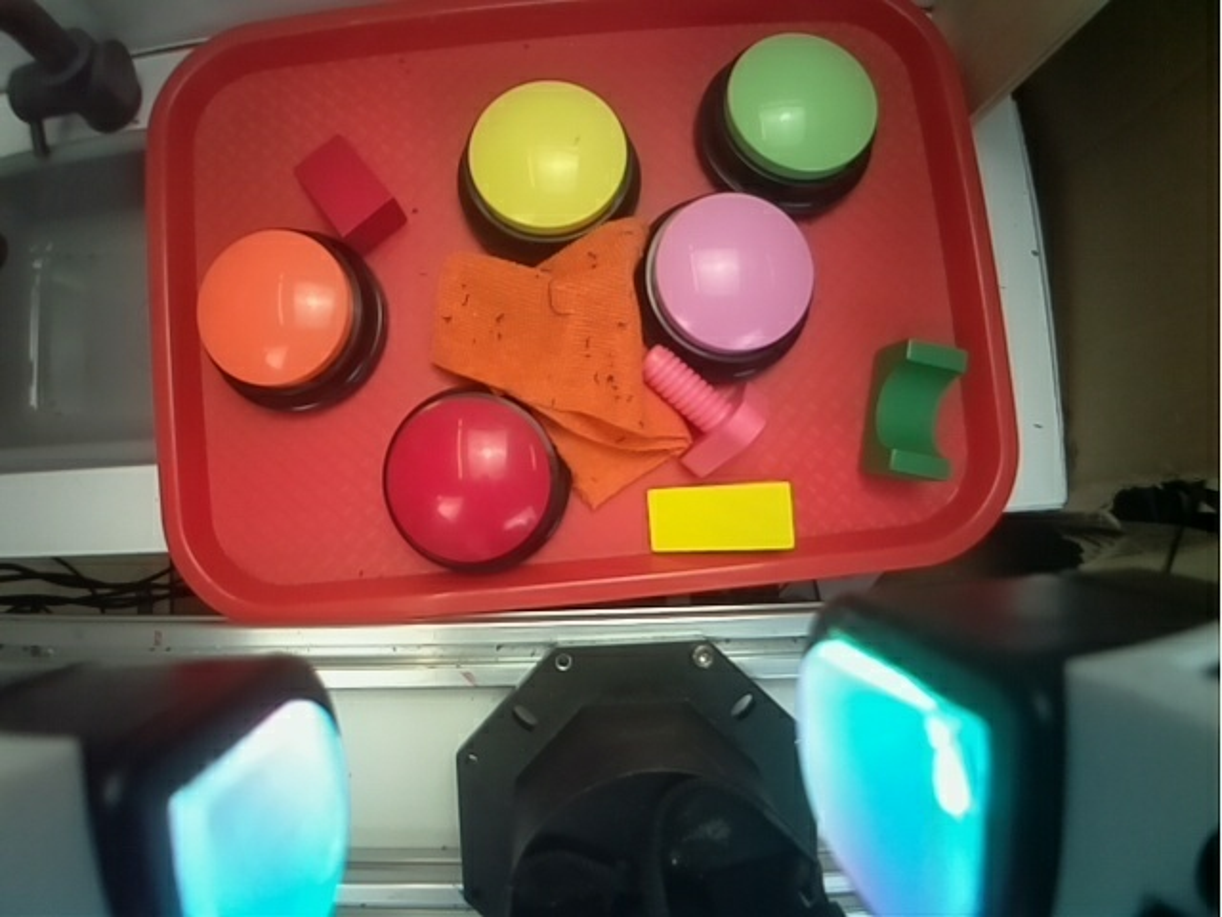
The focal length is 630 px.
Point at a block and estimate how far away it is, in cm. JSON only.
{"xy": [913, 407], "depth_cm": 29.2}
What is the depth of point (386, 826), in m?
0.287
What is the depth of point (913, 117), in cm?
31.4
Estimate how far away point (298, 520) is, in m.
0.295
